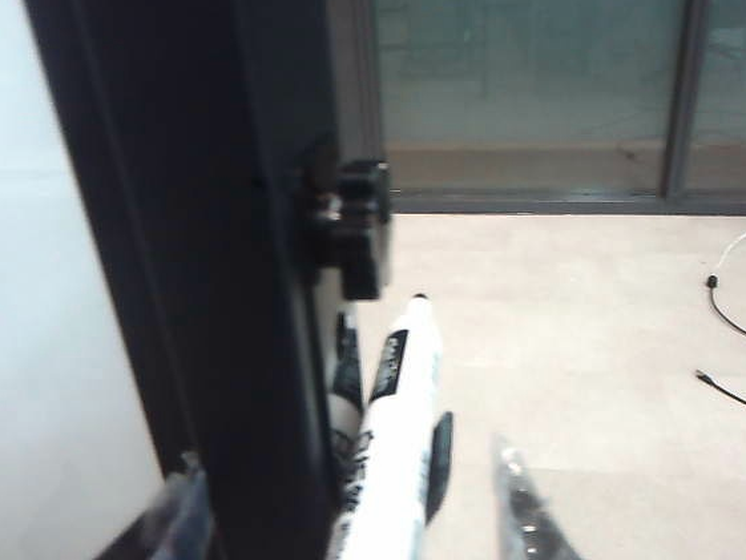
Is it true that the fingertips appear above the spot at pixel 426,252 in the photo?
No.
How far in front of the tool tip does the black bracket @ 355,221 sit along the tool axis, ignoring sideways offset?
14 millimetres in the pointing direction.
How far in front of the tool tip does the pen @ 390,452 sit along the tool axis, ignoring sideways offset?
12 millimetres in the pointing direction.
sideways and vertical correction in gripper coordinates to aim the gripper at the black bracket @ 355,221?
Move 1 millimetre right and 38 millimetres up.
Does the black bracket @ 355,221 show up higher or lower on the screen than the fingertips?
In the photo, the black bracket @ 355,221 appears higher than the fingertips.
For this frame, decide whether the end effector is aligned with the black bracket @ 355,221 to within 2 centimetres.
No
